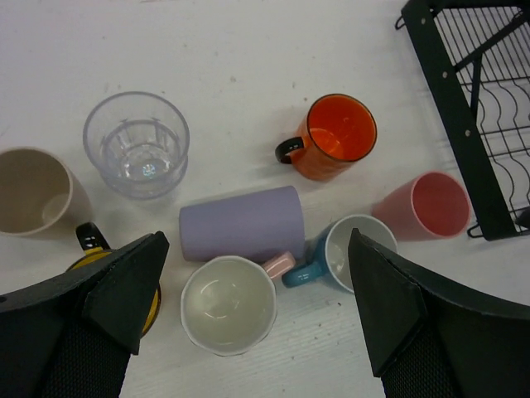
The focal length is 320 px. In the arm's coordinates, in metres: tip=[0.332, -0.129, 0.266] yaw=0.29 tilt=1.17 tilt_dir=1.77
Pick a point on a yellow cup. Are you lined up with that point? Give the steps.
Yellow cup: pixel (93, 242)
Spot straight below the gripper: (215, 287)
Gap right in the picture ≈ -0.117 m
Gap up in the picture ≈ 0.033 m
Picture right, in the arm's axes = (cos(yaw), sin(yaw)) = (cos(0.29), sin(0.29)) = (0.958, 0.286)
Picture up, in the arm's axes = (-sin(yaw), cos(yaw)) = (-0.286, 0.958)
Move = gap right · picture right + gap up · picture up = -0.117 · (0.958, 0.286) + 0.033 · (-0.286, 0.958) = (-0.122, -0.002) m
Target = tip + move = (0.332, -0.129) + (-0.122, -0.002) = (0.210, -0.131) m
Length of the move = √((-0.122)² + (-0.002)²) = 0.122 m
Lined up (within 0.02 m)? 0.122 ≥ 0.02, so no
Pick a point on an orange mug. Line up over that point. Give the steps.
Orange mug: pixel (335, 134)
Spot straight below the gripper: (215, 287)
Gap right in the picture ≈ 0.154 m
Gap up in the picture ≈ 0.204 m
Picture right, in the arm's axes = (cos(yaw), sin(yaw)) = (cos(0.29), sin(0.29)) = (0.958, 0.286)
Picture up, in the arm's axes = (-sin(yaw), cos(yaw)) = (-0.286, 0.958)
Move = gap right · picture right + gap up · picture up = 0.154 · (0.958, 0.286) + 0.204 · (-0.286, 0.958) = (0.089, 0.239) m
Target = tip + move = (0.332, -0.129) + (0.089, 0.239) = (0.421, 0.110) m
Length of the move = √(0.089² + 0.239²) = 0.255 m
Lined up before moving (within 0.02 m)? 0.255 ≥ 0.02, so no
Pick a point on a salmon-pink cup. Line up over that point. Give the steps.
Salmon-pink cup: pixel (429, 207)
Spot straight below the gripper: (215, 287)
Gap right in the picture ≈ 0.264 m
Gap up in the picture ≈ 0.098 m
Picture right, in the arm's axes = (cos(yaw), sin(yaw)) = (cos(0.29), sin(0.29)) = (0.958, 0.286)
Picture up, in the arm's axes = (-sin(yaw), cos(yaw)) = (-0.286, 0.958)
Move = gap right · picture right + gap up · picture up = 0.264 · (0.958, 0.286) + 0.098 · (-0.286, 0.958) = (0.225, 0.169) m
Target = tip + move = (0.332, -0.129) + (0.225, 0.169) = (0.557, 0.040) m
Length of the move = √(0.225² + 0.169²) = 0.281 m
Lined up before moving (within 0.02 m)? 0.281 ≥ 0.02, so no
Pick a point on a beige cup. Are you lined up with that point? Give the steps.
Beige cup: pixel (45, 202)
Spot straight below the gripper: (215, 287)
Gap right in the picture ≈ -0.187 m
Gap up in the picture ≈ 0.084 m
Picture right, in the arm's axes = (cos(yaw), sin(yaw)) = (cos(0.29), sin(0.29)) = (0.958, 0.286)
Picture up, in the arm's axes = (-sin(yaw), cos(yaw)) = (-0.286, 0.958)
Move = gap right · picture right + gap up · picture up = -0.187 · (0.958, 0.286) + 0.084 · (-0.286, 0.958) = (-0.203, 0.027) m
Target = tip + move = (0.332, -0.129) + (-0.203, 0.027) = (0.129, -0.102) m
Length of the move = √((-0.203)² + 0.027²) = 0.205 m
Lined up (within 0.02 m)? 0.205 ≥ 0.02, so no
